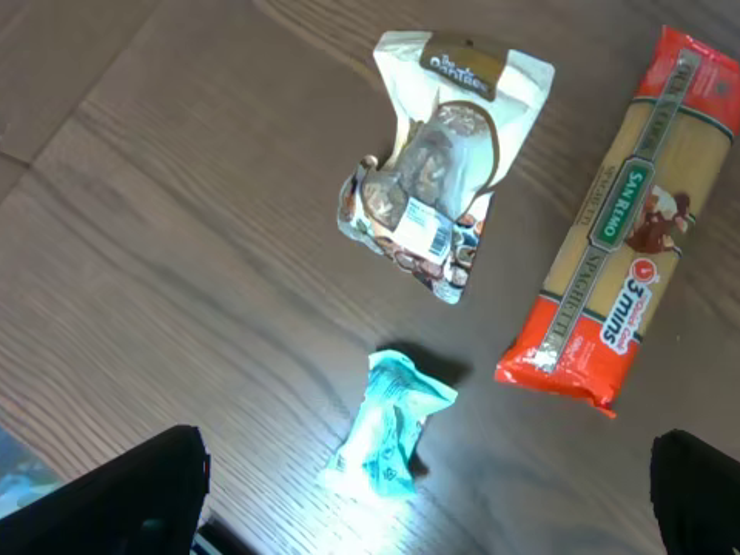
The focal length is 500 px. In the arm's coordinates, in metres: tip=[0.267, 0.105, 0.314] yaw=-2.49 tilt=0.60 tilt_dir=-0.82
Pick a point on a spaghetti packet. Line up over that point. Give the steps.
Spaghetti packet: pixel (569, 355)
Spot straight below the gripper: (453, 373)
Offset right in the picture ≈ 0.089 m
Offset up in the picture ≈ 0.015 m
Picture right, in the arm's axes = (cos(yaw), sin(yaw)) = (cos(-2.49), sin(-2.49)) = (-0.795, -0.606)
Picture up, in the arm's axes = (-sin(yaw), cos(yaw)) = (0.606, -0.795)
Move = offset right × picture right + offset up × picture up = 0.089 × (-0.795, -0.606) + 0.015 × (0.606, -0.795) = (-0.062, -0.066) m
Target = tip + move = (0.267, 0.105) + (-0.062, -0.066) = (0.205, 0.039) m
Length of the move = √((-0.062)² + (-0.066)²) = 0.091 m
Already lined up (within 0.02 m)? 0.091 ≥ 0.02, so no
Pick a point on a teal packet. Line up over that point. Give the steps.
Teal packet: pixel (367, 470)
Spot straight below the gripper: (453, 373)
Offset right in the picture ≈ -0.064 m
Offset up in the picture ≈ -0.071 m
Picture right, in the arm's axes = (cos(yaw), sin(yaw)) = (cos(-2.49), sin(-2.49)) = (-0.795, -0.606)
Picture up, in the arm's axes = (-sin(yaw), cos(yaw)) = (0.606, -0.795)
Move = offset right × picture right + offset up × picture up = -0.064 × (-0.795, -0.606) + (-0.071) × (0.606, -0.795) = (0.008, 0.095) m
Target = tip + move = (0.267, 0.105) + (0.008, 0.095) = (0.275, 0.200) m
Length of the move = √(0.008² + 0.095²) = 0.095 m
Already lined up (within 0.02 m)? 0.095 ≥ 0.02, so no
